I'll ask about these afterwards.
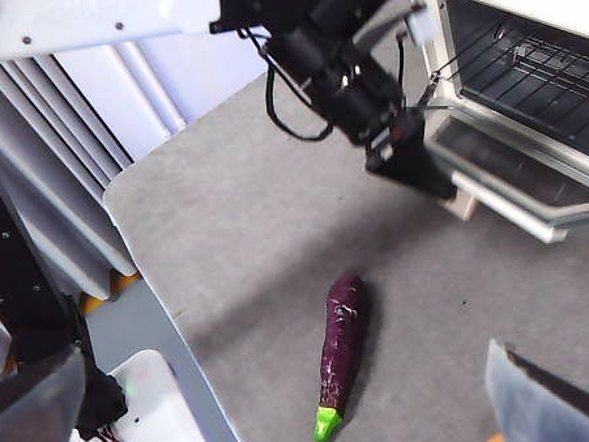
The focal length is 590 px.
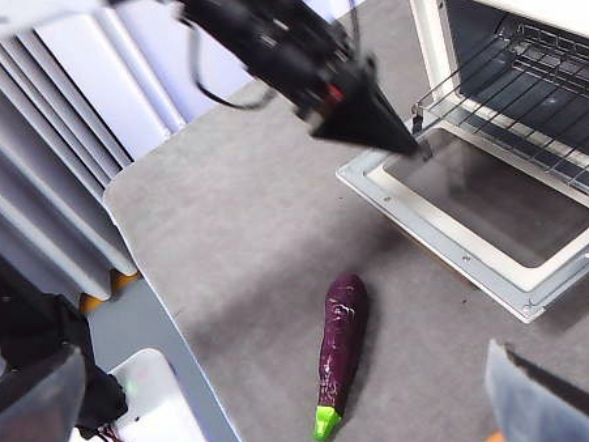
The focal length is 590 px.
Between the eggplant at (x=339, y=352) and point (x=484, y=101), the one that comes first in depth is the eggplant at (x=339, y=352).
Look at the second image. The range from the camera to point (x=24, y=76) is 139 cm.
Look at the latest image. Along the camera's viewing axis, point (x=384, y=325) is 59 cm out.
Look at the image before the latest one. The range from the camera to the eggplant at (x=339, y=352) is 55 cm.
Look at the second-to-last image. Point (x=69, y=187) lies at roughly 163 cm from the camera.
